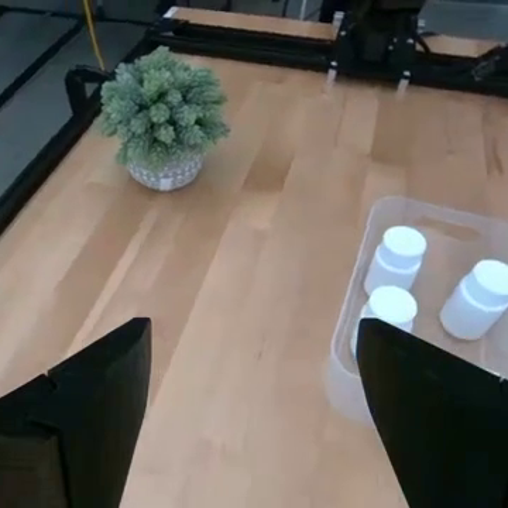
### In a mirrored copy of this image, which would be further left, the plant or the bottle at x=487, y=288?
the bottle

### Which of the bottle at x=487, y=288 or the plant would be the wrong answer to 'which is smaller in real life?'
the plant

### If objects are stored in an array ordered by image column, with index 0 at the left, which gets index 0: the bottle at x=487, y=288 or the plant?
the plant

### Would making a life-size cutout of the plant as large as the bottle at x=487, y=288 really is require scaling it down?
yes

